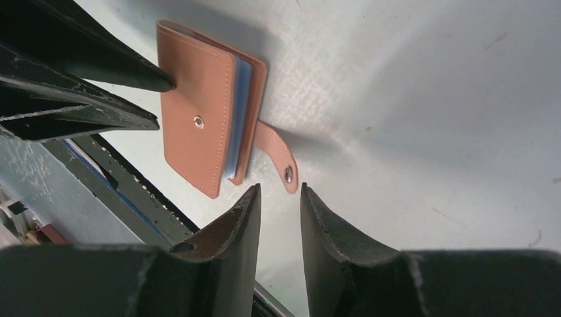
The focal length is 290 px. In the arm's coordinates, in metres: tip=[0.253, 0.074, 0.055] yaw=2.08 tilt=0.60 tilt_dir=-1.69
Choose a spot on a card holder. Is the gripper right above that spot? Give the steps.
Card holder: pixel (203, 105)
Going straight down, the gripper lands at: (316, 150)
Gap right in the image ≈ -0.070 m
Gap up in the image ≈ 0.025 m
Image right, in the arm's axes = (cos(yaw), sin(yaw)) = (cos(2.08), sin(2.08)) = (-0.487, 0.873)
Image up, in the arm's axes = (-sin(yaw), cos(yaw)) = (-0.873, -0.487)
Move = gap right · image right + gap up · image up = -0.070 · (-0.487, 0.873) + 0.025 · (-0.873, -0.487) = (0.012, -0.073) m
Target = tip + move = (0.253, 0.074) + (0.012, -0.073) = (0.265, 0.001) m
Distance to move = √(0.012² + (-0.073)²) = 0.074 m
Lined up (within 0.02 m)? 0.074 ≥ 0.02, so no
